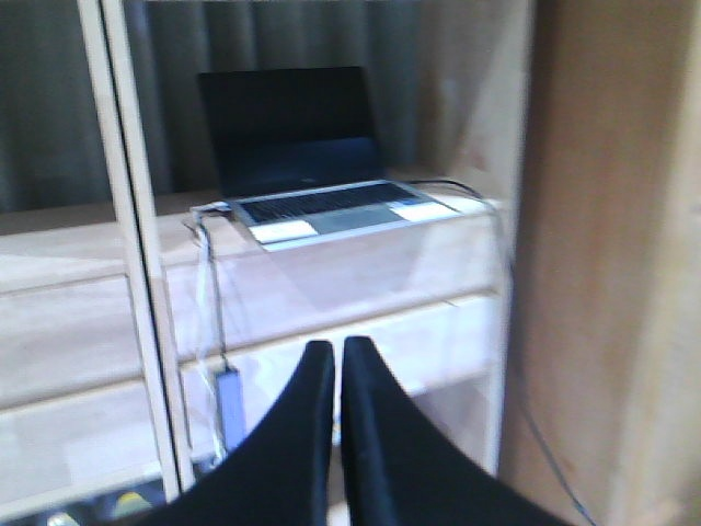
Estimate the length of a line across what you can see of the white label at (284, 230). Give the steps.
Actual span ≈ 8.2 cm
Edges: (254, 235), (311, 226)
Span in pixels = √((311 − 254)² + (235 − 226)²) = 58 px
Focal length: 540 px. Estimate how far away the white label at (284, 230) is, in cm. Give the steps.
Distance from the camera = focal length × actual span / span in pixels = 540 × 8.2 / 58 = 76.3 cm
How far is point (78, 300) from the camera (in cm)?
66.8
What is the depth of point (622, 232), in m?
0.876
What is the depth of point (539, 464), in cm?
115.6
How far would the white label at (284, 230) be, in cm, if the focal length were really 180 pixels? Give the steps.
Distance from the camera = focal length × actual span / span in pixels = 180 × 8.2 / 58 = 25.4 cm
